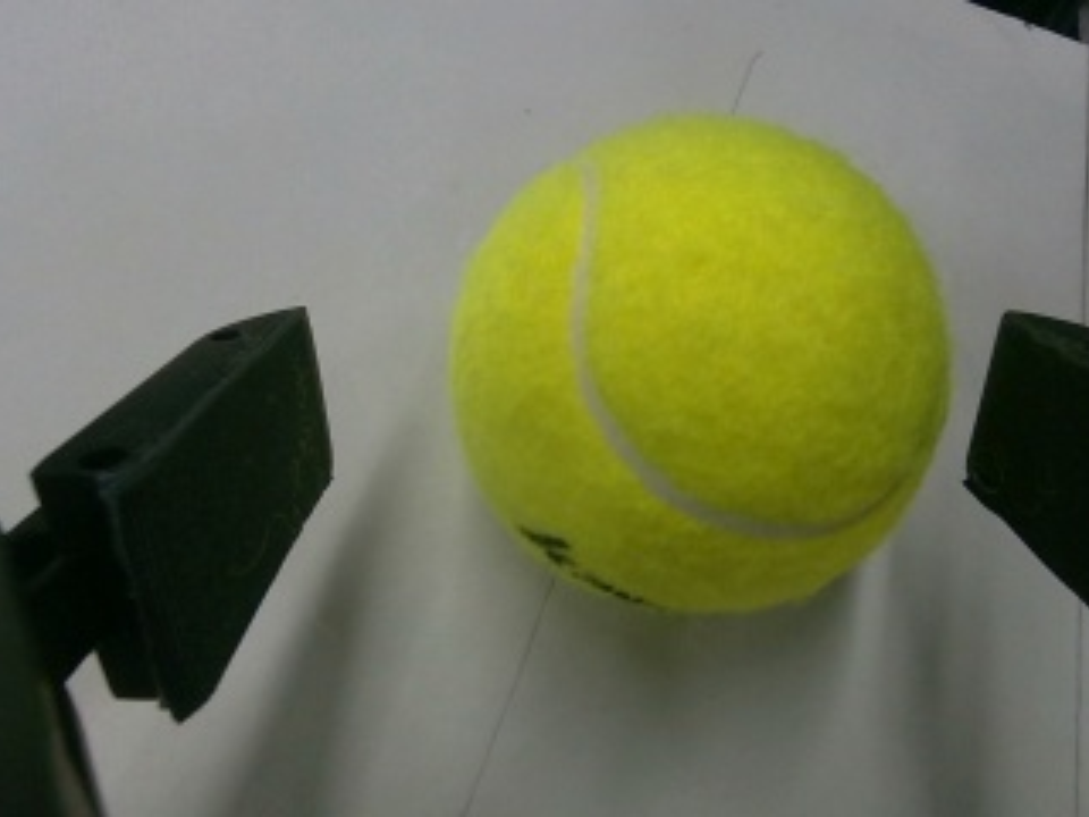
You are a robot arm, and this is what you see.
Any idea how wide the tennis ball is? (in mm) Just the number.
57
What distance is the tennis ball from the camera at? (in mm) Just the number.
74
